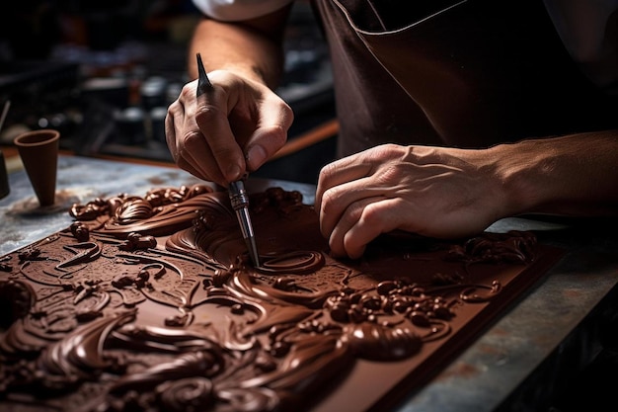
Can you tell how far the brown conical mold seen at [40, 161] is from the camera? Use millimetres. About 1011 mm.
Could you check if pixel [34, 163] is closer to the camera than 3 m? Yes.
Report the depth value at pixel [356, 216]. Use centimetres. About 84.2 cm.
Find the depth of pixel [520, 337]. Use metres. About 0.754 m.
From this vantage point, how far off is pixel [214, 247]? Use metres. About 0.882 m.
